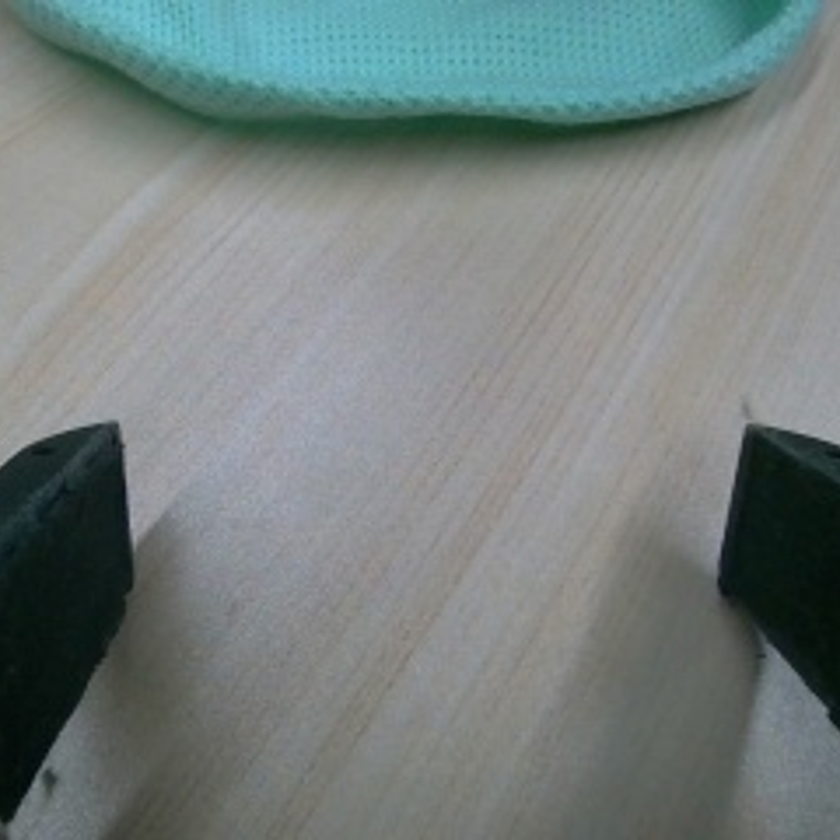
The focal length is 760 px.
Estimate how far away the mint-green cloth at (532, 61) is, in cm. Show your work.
Actual size ≈ 12.8 cm
Opposite edges: (103, 61), (782, 61)
Size in pixels = 782 − 103 = 679 px
Distance = focal length × actual size / size in pixels = 760 × 12.8 / 679 = 14.3 cm
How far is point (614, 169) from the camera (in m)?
0.138
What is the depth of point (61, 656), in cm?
7.1
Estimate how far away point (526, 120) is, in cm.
14.4
